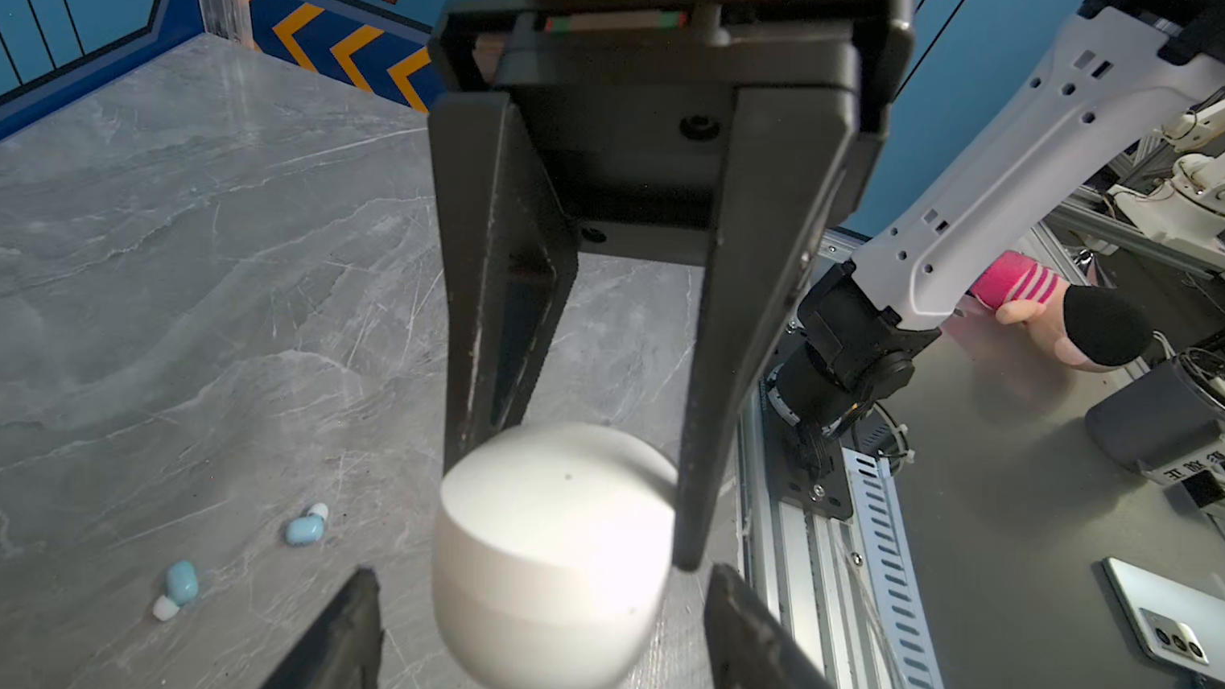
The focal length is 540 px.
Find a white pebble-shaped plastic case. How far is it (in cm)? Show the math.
Position in the image: (555, 521)
Edge pixels: (434, 554), (668, 572)
Span in the image = sqrt((668 - 434)**2 + (572 - 554)**2) = 235 px
True span ~ 3.7 cm
Distance from the camera = focal length * true span / span in the image = 540 * 3.7 / 235 = 8.5 cm
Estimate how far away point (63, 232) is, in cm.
44.3
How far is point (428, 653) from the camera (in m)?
0.316
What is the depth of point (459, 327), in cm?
11.1
